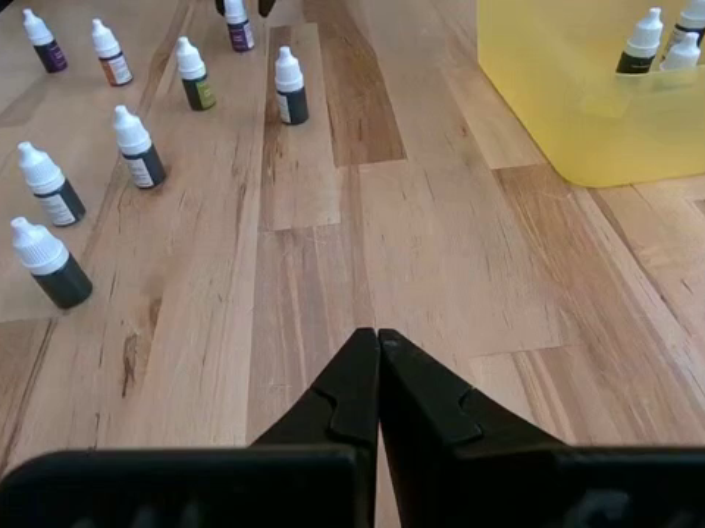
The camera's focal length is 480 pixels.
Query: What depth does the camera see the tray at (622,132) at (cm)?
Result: 22.9 cm
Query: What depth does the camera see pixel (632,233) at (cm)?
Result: 23.4 cm
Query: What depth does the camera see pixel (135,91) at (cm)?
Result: 37.1 cm
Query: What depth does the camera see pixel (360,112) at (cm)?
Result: 32.5 cm
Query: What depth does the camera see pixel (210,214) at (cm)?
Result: 26.2 cm
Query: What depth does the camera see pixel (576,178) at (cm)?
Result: 25.6 cm
